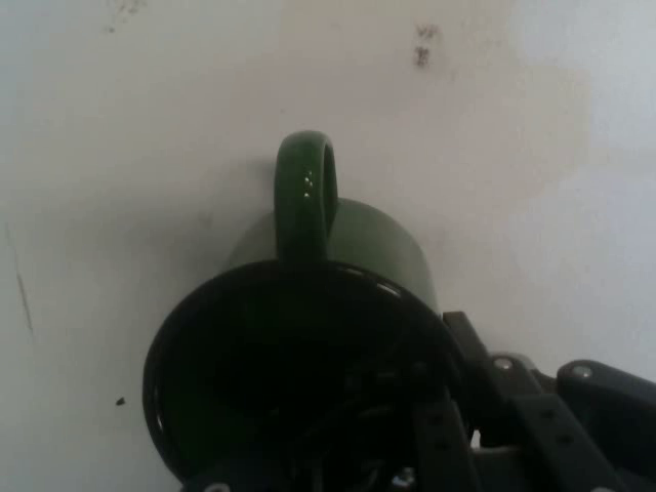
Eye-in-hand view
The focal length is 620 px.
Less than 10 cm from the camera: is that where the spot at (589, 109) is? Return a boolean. False
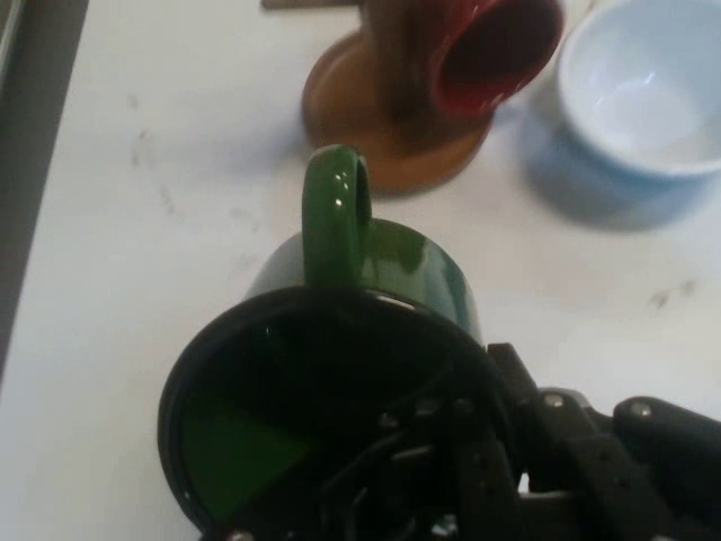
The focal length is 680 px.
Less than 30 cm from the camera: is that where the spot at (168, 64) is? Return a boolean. False
